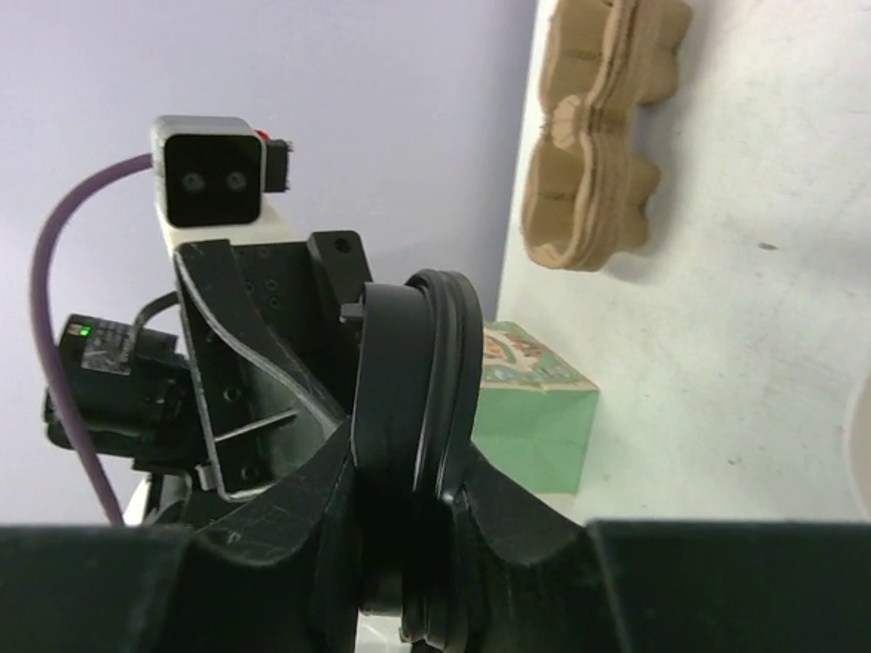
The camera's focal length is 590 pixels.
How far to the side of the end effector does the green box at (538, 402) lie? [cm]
Right by 11.2 cm
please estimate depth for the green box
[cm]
Roughly 50.2 cm
